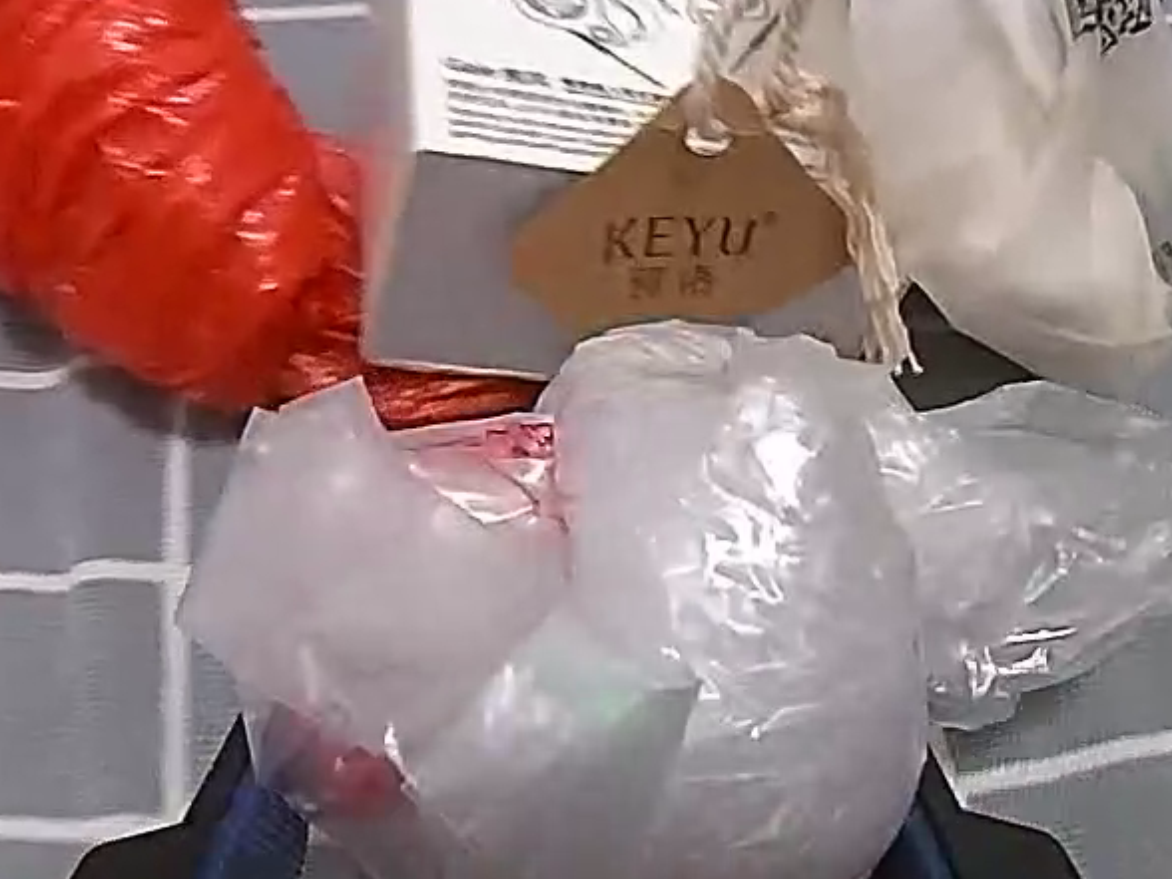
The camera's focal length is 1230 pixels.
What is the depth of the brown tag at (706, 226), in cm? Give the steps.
True span ≈ 3.6 cm
Endpoints: (564, 334), (795, 160)
Apparent span = √((795 - 564)² + (334 - 160)²) = 289 px
Distance from the camera = focal length × true span / apparent span = 1230 × 3.6 / 289 = 15.3 cm
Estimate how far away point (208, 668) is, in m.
0.155
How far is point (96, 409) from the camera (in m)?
0.176
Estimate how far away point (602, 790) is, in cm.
7.6
